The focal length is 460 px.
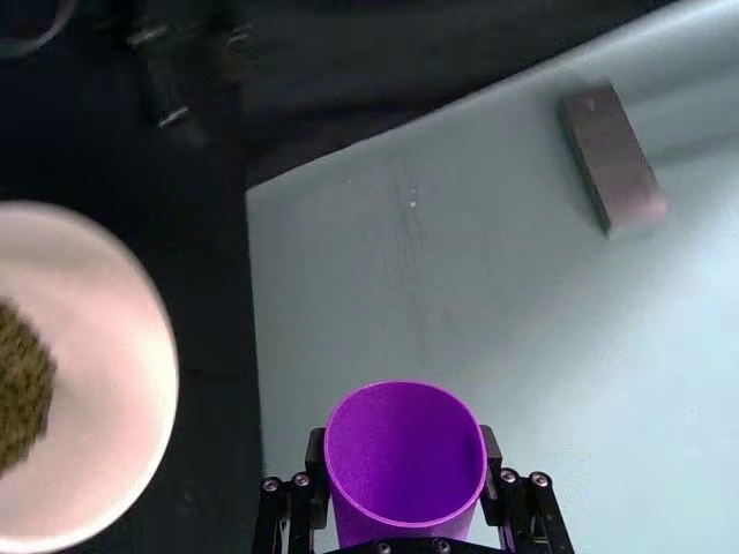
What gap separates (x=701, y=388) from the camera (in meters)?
0.633

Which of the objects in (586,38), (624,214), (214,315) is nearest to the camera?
(214,315)

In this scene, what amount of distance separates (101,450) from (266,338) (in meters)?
0.622

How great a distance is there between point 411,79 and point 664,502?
752 mm

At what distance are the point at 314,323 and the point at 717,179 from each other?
2.298 feet

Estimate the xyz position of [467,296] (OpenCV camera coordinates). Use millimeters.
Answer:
(164, 30, 759)

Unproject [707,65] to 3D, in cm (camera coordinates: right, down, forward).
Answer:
(58.1, -36.6, 77.5)

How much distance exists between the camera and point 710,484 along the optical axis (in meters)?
0.596

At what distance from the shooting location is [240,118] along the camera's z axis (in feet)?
1.995

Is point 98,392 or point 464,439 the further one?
point 98,392

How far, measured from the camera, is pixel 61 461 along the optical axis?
0.704ft

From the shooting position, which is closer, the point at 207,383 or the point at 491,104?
the point at 207,383

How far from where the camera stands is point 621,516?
0.611 m

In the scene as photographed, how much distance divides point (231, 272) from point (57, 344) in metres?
0.249

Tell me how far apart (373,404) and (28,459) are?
17.8cm

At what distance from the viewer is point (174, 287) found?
39.3 centimetres

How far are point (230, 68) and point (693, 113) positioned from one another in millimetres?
786

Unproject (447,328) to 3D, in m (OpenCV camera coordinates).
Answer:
(0.130, 0.083, 0.751)

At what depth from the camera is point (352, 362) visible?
0.776m

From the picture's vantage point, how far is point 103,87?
0.366 meters

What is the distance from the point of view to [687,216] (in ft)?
2.326

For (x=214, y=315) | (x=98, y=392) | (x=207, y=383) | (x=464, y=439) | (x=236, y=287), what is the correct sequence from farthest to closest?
(x=236, y=287), (x=214, y=315), (x=207, y=383), (x=98, y=392), (x=464, y=439)

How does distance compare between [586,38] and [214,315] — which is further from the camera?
[586,38]
